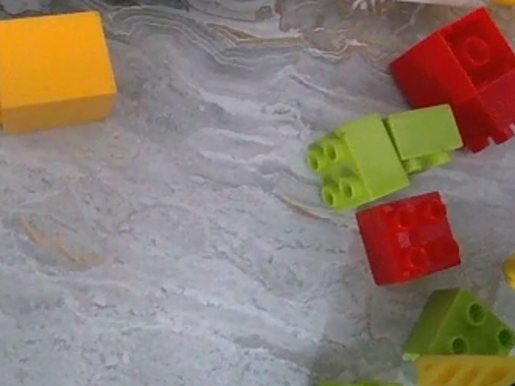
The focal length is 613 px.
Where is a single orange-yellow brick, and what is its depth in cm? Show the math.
Location: (50, 71)
Edge pixels: (38, 17), (55, 126)
Apparent span = sqrt((55 - 38)^2 + (126 - 17)^2) = 110 px
Real span: about 4.0 cm
Depth = focal length * real span / apparent span = 613 * 4.0 / 110 = 22.3 cm
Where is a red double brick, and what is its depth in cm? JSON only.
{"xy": [468, 75], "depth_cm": 26.6}
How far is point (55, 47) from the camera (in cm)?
21.0
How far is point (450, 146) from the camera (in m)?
0.25
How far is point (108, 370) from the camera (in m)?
0.21
